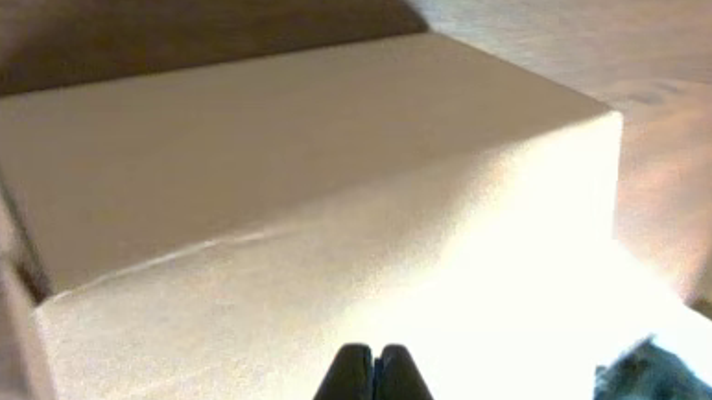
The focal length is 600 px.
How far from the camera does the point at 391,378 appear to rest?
8.0 cm

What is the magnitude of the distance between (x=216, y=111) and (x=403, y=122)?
0.057m

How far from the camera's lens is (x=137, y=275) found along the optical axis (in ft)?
0.398

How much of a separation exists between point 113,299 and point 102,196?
0.029m

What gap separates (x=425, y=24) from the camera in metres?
0.273

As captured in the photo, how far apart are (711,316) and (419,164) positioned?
92.4cm

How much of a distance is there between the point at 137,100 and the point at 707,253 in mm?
784

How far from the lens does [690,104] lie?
501 millimetres

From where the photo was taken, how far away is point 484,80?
22.1 cm

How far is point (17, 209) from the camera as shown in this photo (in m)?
0.133

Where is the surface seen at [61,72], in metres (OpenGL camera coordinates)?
(-0.093, 0.041, -0.191)

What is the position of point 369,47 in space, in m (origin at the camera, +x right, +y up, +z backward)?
(0.006, 0.065, -0.249)

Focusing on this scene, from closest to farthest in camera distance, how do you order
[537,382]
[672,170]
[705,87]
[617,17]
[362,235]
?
[362,235] < [537,382] < [617,17] < [705,87] < [672,170]

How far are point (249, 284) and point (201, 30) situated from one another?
4.39 inches

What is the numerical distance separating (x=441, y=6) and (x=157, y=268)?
199mm

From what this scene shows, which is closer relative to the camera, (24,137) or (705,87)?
(24,137)

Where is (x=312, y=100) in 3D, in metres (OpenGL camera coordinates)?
(-0.014, 0.033, -0.194)

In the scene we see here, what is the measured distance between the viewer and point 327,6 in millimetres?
237

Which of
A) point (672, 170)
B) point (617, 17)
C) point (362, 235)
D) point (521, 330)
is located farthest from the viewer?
point (672, 170)

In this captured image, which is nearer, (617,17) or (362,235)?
(362,235)

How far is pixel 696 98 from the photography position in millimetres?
505

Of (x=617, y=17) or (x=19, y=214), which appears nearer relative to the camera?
(x=19, y=214)

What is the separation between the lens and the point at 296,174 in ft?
0.500
